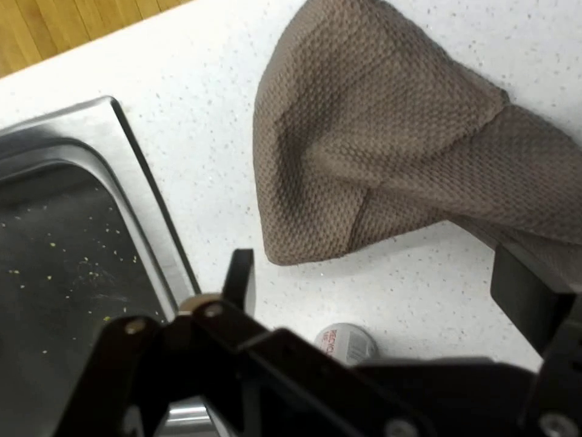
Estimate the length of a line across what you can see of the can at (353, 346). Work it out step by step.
Actual span: about 5.1 cm
Opposite edges: (322, 329), (374, 358)
Apparent span = sqrt((374 - 322)^2 + (358 - 329)^2) = 60 px
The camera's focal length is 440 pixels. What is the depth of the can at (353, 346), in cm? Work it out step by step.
Depth = focal length * actual span / apparent span = 440 * 5.1 / 60 = 37.4 cm
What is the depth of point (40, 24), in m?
1.312
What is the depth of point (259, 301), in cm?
41.7
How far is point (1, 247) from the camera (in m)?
0.500
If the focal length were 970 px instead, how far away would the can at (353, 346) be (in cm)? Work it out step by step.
Depth = focal length * actual span / apparent span = 970 * 5.1 / 60 = 82.5 cm
